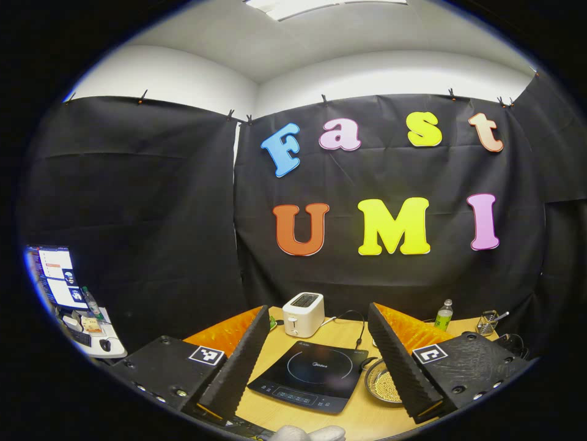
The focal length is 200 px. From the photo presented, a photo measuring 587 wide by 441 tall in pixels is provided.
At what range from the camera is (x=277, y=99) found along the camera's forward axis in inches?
54.32

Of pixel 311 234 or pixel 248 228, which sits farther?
pixel 248 228

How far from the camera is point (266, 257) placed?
1053 millimetres

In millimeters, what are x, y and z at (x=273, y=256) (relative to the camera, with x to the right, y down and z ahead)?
(-111, 218, 1038)

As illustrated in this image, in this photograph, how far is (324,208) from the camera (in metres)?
0.94

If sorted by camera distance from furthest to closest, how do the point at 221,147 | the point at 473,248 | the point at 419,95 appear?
1. the point at 221,147
2. the point at 419,95
3. the point at 473,248

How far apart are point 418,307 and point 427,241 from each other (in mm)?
370

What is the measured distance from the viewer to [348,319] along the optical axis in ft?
2.56

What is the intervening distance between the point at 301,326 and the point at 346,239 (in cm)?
48.4

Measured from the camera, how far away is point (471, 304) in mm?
558

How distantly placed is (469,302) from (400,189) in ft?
2.42

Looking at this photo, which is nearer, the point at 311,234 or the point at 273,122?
the point at 311,234

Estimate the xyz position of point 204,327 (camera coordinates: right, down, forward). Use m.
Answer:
(-0.520, 0.655, 0.849)

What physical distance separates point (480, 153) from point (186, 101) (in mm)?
1882

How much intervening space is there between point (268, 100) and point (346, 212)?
54.54 inches

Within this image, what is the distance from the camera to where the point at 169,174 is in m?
0.85

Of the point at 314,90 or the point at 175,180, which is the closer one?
the point at 175,180

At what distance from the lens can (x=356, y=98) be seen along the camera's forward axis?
87.4 centimetres

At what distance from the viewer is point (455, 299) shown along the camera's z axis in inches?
24.02

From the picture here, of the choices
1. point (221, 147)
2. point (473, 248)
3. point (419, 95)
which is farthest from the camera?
point (221, 147)

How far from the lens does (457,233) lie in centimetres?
63.4

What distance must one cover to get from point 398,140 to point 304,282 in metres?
0.95

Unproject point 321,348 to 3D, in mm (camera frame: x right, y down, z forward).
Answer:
(74, 483, 520)
